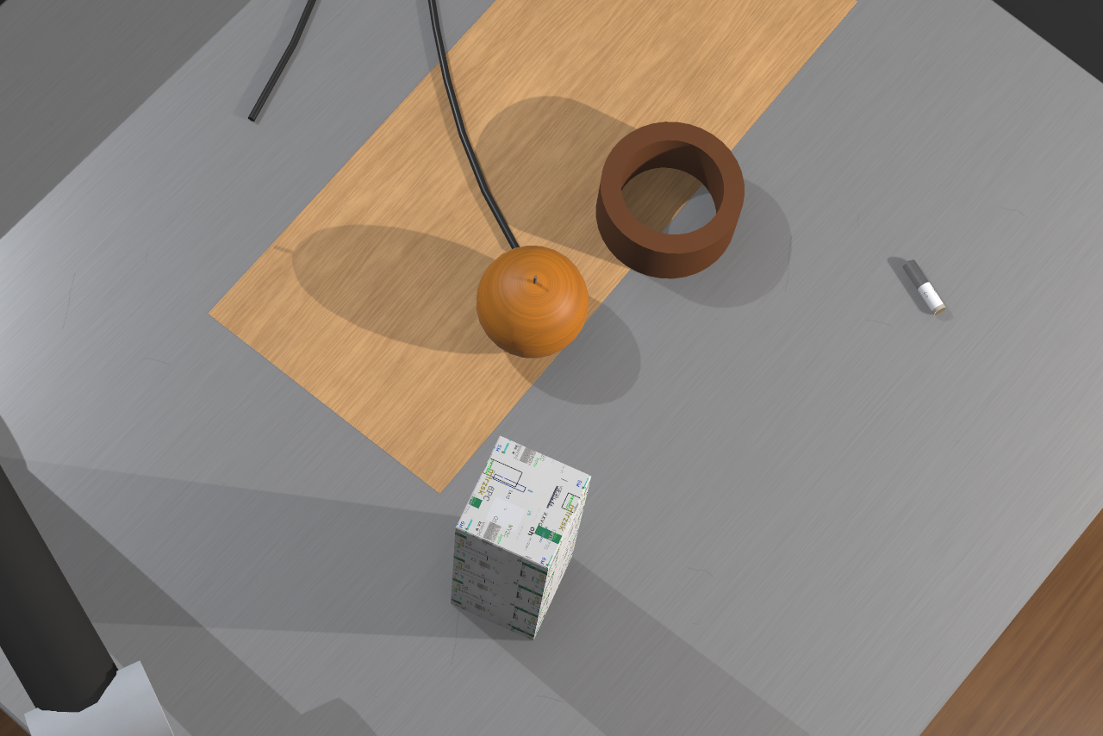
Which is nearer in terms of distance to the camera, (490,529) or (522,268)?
(490,529)

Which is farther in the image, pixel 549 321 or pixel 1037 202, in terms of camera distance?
pixel 1037 202

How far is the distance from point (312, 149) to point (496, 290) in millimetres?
207

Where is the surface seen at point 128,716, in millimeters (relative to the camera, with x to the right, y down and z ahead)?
(-212, 175, 1170)

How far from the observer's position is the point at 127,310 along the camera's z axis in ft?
5.597

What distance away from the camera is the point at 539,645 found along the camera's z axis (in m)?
1.637

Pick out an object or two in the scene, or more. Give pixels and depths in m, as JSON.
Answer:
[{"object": "box", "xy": [517, 537], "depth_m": 1.463}]

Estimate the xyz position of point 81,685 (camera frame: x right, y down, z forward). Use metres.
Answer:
(-0.237, 0.160, 1.174)

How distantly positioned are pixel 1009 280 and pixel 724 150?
23.9cm

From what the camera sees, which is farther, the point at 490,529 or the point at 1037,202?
the point at 1037,202

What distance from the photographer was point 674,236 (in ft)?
5.571

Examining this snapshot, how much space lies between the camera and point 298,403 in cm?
168.9

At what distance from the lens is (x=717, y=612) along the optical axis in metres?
1.653

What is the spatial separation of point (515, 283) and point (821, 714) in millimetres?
372

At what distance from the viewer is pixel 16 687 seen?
1.607m

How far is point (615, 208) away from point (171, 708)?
0.478 m

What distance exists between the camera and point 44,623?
117.5cm

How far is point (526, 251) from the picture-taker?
166.8 cm
